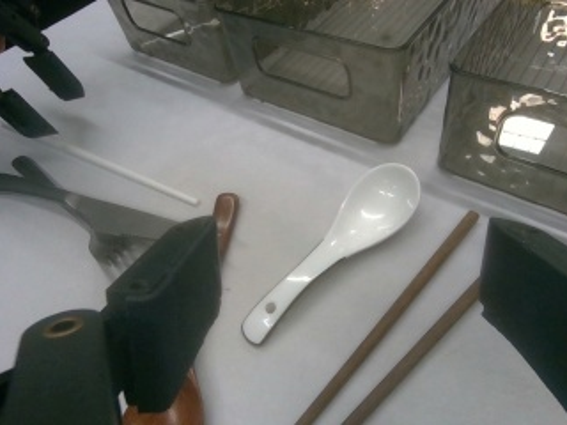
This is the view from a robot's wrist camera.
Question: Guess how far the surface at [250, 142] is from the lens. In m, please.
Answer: Roughly 0.306 meters

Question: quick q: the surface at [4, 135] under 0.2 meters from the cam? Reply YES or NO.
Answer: NO

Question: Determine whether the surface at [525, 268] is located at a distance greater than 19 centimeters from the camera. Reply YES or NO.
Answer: NO

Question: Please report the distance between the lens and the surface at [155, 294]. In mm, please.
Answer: Roughly 67 millimeters

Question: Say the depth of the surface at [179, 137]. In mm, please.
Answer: Roughly 325 millimeters

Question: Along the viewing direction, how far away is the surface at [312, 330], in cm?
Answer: Roughly 20.6 centimeters

